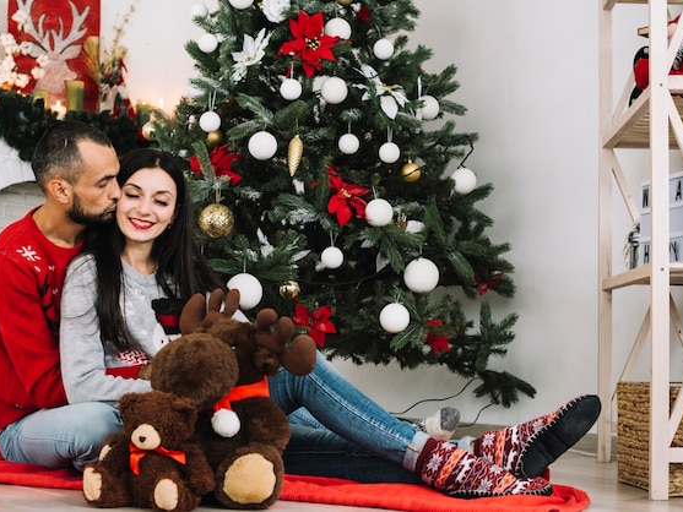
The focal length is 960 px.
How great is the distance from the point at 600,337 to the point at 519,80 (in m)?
1.19

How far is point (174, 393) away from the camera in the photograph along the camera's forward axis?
62.7 inches

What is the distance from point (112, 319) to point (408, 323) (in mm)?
1171

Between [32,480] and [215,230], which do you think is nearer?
[32,480]

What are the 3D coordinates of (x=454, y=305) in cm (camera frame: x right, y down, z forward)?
(35, 16, 301)

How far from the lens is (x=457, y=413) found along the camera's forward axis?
6.24ft

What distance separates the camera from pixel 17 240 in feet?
6.18

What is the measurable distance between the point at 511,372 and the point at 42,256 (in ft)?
6.42

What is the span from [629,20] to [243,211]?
140cm

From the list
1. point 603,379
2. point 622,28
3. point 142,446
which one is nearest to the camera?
point 142,446

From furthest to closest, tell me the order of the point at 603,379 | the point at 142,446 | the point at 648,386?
1. the point at 603,379
2. the point at 648,386
3. the point at 142,446

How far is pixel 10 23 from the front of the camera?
165 inches

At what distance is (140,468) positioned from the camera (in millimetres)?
1592

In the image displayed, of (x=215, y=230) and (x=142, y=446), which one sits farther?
(x=215, y=230)

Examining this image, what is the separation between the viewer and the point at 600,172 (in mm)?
2708

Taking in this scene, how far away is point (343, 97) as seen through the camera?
2.81 metres

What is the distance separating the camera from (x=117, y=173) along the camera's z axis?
197 centimetres

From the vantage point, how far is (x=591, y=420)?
5.93 feet

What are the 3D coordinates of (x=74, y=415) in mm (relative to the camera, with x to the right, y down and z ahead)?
(-497, 298, 1789)

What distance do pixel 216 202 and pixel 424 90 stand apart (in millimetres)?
789

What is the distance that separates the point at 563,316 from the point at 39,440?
6.35 feet

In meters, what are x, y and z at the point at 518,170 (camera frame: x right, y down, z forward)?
(0.63, -0.30, 3.43)

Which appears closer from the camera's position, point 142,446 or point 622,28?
point 142,446
